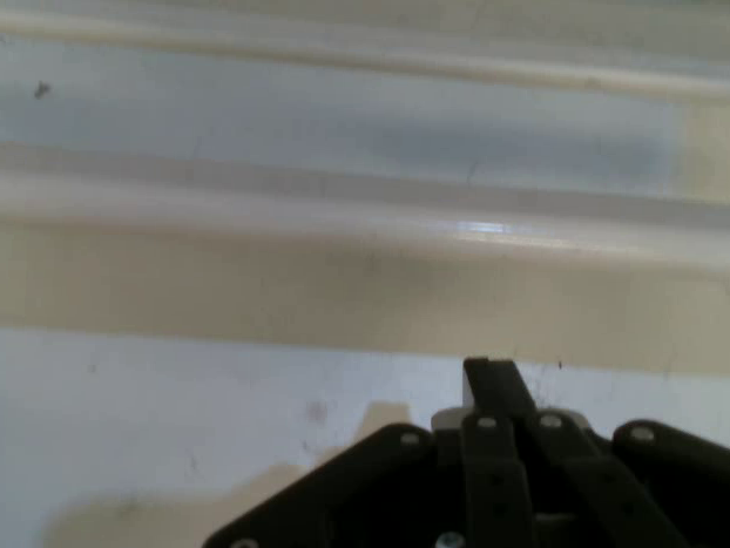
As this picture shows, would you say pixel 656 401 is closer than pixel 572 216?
No

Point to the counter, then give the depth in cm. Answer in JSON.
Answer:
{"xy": [162, 394], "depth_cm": 27.6}

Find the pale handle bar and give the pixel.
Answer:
(339, 212)

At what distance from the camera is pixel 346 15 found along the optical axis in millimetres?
328

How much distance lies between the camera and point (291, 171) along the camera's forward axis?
305mm

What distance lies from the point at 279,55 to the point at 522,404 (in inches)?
8.93

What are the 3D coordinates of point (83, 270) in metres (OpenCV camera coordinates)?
(-0.113, -0.001, 0.288)

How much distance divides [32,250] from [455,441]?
0.220 m

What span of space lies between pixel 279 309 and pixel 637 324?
0.488 ft

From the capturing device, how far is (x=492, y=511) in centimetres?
10.1

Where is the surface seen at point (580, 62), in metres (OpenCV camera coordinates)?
(0.099, -0.097, 0.329)

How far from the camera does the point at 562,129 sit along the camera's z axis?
0.320 m

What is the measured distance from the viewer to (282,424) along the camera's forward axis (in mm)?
276

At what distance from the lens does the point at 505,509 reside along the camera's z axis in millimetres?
101

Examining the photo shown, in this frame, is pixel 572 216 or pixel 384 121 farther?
pixel 384 121

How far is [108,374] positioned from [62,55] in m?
0.143

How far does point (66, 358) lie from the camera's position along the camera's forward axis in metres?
0.278

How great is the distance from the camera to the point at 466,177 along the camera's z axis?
1.018 feet

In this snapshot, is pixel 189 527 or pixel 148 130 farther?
pixel 148 130
